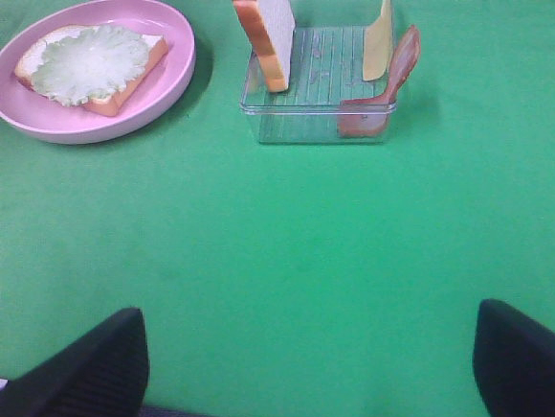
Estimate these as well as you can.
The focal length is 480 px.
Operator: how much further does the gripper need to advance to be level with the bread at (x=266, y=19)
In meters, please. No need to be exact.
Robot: 0.35 m.
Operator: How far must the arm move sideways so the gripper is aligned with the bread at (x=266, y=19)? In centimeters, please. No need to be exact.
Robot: Left: 3 cm.
